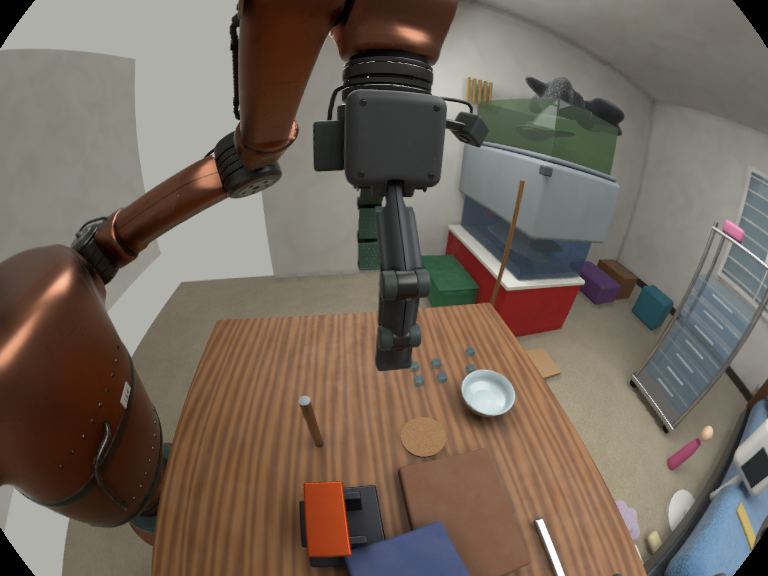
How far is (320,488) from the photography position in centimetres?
26.3

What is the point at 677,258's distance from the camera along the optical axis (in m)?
1.935

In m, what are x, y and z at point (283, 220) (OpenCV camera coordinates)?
(-0.821, -0.552, 2.081)

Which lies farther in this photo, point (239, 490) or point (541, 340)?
point (541, 340)

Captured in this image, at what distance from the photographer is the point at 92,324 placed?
0.228 metres

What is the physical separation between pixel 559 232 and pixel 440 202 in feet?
3.653

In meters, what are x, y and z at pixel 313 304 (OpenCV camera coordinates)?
(-0.543, 0.127, 2.051)

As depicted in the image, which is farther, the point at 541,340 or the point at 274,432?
the point at 541,340

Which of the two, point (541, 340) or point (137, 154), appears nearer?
point (541, 340)

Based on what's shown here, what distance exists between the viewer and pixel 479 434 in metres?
0.425

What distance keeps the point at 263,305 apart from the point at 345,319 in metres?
1.568

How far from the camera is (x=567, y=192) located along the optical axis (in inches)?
47.07

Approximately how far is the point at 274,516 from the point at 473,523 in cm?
29.0

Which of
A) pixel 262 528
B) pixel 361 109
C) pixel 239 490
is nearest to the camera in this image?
pixel 361 109

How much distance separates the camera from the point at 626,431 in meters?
1.038

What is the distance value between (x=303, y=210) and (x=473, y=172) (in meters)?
1.369

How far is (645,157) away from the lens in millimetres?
2138

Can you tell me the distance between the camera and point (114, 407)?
0.792 feet

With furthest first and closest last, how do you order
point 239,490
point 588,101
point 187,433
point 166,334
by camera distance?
1. point 166,334
2. point 588,101
3. point 187,433
4. point 239,490

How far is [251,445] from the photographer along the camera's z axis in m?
0.381

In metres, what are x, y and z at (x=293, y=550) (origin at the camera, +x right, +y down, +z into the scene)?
(-0.128, 0.370, 0.242)

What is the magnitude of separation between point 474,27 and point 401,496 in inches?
106.43

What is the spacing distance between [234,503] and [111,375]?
0.905 ft
